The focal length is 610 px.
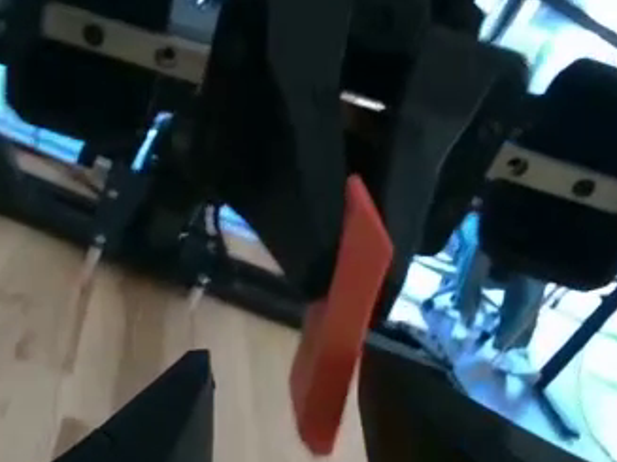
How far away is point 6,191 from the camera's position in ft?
1.771

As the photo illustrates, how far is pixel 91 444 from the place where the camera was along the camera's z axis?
6.6 centimetres

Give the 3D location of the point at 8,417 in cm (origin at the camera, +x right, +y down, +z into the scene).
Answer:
(-18.8, 11.7, 35.7)

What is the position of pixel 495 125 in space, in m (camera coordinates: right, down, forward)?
(0.048, -0.028, 0.169)

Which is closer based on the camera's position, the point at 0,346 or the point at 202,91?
the point at 202,91

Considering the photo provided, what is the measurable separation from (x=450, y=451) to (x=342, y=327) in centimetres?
3.9

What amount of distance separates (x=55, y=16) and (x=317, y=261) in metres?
0.105

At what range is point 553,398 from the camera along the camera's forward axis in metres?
3.359

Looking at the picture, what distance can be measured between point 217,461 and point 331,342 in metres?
0.356

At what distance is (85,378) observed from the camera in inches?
16.62

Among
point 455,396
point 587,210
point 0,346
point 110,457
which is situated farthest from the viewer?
point 0,346

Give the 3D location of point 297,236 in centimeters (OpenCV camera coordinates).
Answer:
(-0.3, 0.1, 12.2)

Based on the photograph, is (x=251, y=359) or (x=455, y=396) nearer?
(x=455, y=396)

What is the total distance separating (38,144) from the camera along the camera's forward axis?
701 millimetres

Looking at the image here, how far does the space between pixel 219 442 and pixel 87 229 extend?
9.82 inches

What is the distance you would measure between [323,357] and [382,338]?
627 mm

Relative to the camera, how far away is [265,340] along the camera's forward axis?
603mm

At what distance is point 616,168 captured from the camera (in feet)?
0.619

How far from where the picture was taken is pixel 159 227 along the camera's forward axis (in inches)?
23.16

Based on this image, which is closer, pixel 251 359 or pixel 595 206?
pixel 595 206

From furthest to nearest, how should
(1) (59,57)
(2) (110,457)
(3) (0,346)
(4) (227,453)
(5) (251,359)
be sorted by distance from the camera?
(5) (251,359)
(4) (227,453)
(3) (0,346)
(1) (59,57)
(2) (110,457)

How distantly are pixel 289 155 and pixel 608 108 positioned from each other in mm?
109

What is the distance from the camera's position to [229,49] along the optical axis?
0.160 m
